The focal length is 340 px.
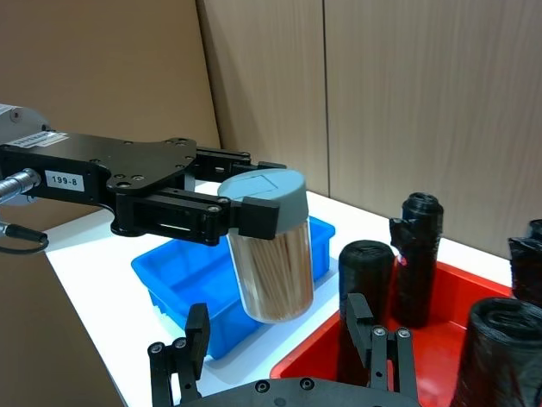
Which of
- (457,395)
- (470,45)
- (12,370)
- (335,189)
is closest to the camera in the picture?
(457,395)

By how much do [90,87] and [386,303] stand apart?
71.9 cm

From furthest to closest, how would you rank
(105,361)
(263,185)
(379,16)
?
1. (379,16)
2. (105,361)
3. (263,185)

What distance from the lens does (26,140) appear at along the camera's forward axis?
18.8 centimetres

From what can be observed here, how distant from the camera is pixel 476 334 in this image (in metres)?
0.203

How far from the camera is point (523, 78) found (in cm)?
40.3

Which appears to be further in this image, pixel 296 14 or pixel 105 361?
pixel 296 14

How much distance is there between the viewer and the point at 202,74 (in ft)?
2.824

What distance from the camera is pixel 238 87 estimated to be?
81.6 centimetres

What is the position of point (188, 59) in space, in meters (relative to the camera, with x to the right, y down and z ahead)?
(-0.202, -0.353, 0.825)

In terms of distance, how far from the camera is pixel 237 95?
2.726ft

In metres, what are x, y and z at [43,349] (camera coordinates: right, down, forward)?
(-0.538, 0.346, 0.794)

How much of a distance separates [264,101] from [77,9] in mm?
407

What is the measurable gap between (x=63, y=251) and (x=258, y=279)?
0.595m

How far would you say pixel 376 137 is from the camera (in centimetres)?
58.5

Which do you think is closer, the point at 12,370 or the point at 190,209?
the point at 190,209

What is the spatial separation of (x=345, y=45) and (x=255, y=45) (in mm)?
234

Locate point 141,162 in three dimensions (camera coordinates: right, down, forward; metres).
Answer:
(-0.068, -0.022, 0.178)

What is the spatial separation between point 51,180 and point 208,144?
2.550 ft

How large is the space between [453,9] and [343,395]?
495 millimetres

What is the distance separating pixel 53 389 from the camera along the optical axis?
0.841m

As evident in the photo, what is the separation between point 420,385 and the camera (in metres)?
0.336

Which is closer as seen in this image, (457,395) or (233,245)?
(233,245)
